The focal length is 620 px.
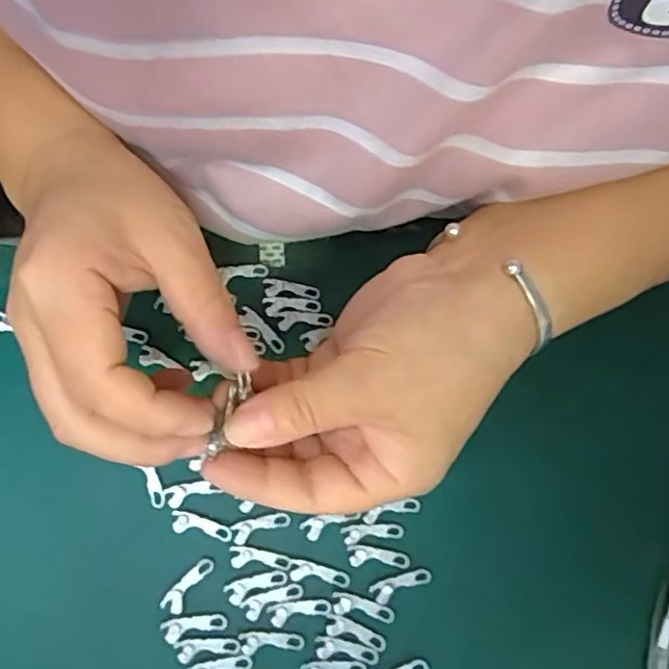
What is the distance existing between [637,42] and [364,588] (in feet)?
0.793

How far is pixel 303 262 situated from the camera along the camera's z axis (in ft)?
1.057

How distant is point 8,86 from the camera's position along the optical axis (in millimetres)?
237

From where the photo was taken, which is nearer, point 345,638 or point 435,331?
point 435,331

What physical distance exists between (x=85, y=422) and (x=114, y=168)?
3.61 inches

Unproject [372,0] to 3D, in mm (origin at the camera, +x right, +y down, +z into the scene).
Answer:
(12, -109, 201)

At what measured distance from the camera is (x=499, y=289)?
21.8 centimetres

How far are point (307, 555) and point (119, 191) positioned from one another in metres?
0.185

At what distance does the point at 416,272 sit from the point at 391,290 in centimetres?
1.3

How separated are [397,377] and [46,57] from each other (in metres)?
0.177

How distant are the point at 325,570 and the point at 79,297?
178 millimetres

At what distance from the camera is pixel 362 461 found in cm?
23.0

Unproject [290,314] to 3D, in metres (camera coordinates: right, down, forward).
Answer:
(-0.023, -0.010, 0.312)

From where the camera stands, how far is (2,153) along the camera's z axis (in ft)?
0.794

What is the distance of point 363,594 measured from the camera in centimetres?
29.6

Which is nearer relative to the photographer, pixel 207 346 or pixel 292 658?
pixel 207 346

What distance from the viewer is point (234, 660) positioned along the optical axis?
11.14 inches

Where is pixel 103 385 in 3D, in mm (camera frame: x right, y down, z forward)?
(-72, 16, 187)

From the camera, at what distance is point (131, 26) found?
195mm

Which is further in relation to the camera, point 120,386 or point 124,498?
point 124,498

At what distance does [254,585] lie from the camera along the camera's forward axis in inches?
11.40

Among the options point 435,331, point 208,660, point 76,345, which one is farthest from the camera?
point 208,660

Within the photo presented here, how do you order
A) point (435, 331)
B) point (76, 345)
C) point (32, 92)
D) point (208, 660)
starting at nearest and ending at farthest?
point (76, 345) < point (435, 331) < point (32, 92) < point (208, 660)
